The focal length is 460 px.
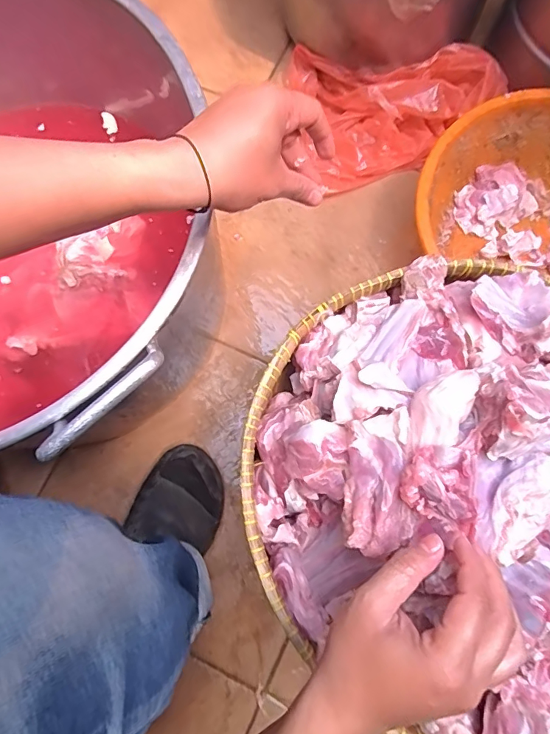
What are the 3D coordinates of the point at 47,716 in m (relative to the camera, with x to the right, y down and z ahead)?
(-0.083, 0.128, 0.167)

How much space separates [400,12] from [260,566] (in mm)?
676

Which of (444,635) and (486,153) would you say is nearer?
(444,635)

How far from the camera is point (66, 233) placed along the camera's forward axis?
284mm

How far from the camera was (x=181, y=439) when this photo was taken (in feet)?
2.165

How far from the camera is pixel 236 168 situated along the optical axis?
0.300m

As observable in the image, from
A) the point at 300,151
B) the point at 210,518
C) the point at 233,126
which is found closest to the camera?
the point at 233,126

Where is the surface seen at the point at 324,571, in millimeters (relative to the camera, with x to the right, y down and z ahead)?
(43, 178, 398)

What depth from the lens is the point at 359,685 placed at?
25.8 cm

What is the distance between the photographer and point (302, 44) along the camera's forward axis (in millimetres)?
753

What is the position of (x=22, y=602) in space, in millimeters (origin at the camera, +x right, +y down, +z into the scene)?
(-94, 87, 169)

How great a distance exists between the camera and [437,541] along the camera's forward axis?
0.968 feet

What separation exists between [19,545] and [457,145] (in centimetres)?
70.9

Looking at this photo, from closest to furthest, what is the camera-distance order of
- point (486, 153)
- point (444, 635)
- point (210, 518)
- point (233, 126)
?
point (444, 635) → point (233, 126) → point (210, 518) → point (486, 153)

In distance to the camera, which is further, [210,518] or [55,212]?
[210,518]

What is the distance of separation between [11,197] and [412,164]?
647mm

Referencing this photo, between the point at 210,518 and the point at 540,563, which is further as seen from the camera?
the point at 210,518

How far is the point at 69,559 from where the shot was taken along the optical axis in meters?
0.192

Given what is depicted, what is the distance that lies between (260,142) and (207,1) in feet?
2.536

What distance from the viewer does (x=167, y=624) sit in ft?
0.844

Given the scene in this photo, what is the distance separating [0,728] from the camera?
0.156m

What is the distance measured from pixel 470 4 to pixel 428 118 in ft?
0.514

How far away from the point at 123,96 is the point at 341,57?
342 mm
